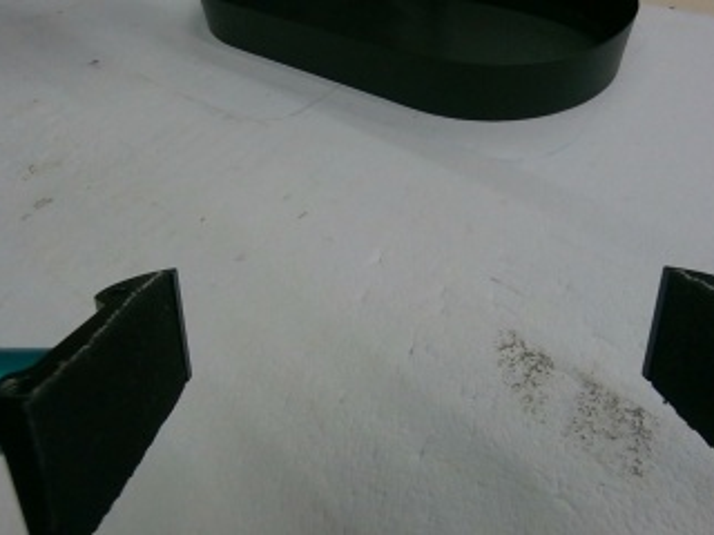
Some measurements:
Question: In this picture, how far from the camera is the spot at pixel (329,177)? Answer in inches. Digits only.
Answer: 8.9

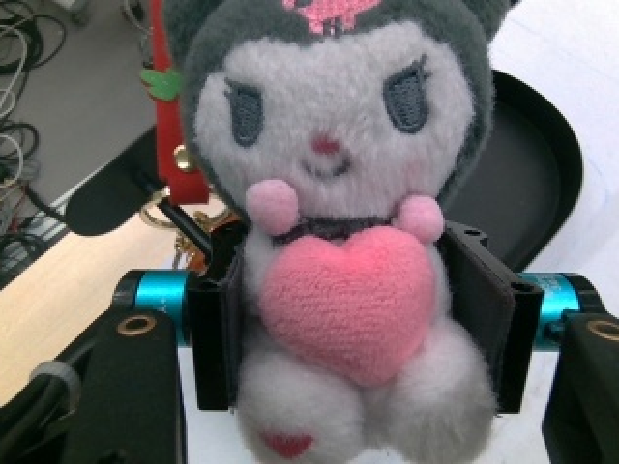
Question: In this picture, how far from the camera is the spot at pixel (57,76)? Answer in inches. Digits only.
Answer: 45.6

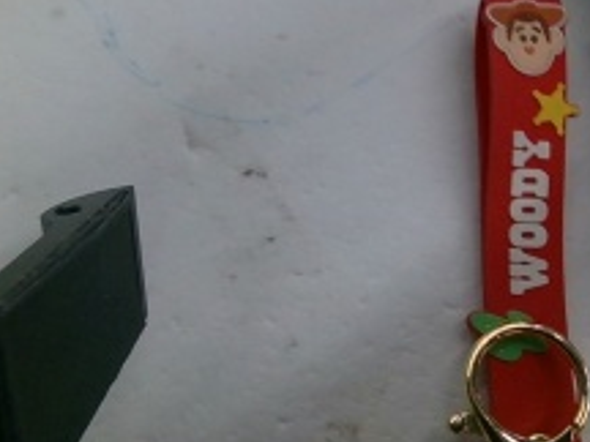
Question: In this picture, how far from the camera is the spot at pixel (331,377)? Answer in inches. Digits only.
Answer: 4.6

